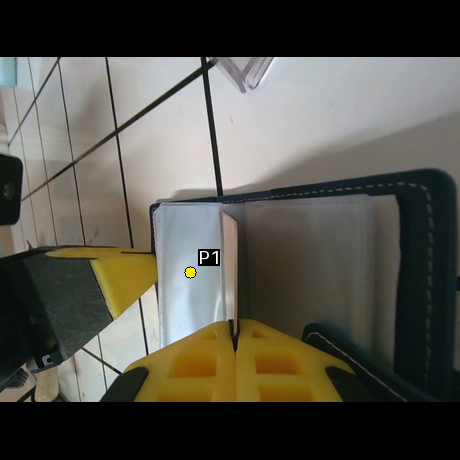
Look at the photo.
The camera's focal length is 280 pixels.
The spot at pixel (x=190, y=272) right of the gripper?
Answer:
no
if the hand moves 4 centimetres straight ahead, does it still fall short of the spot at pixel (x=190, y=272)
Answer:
yes
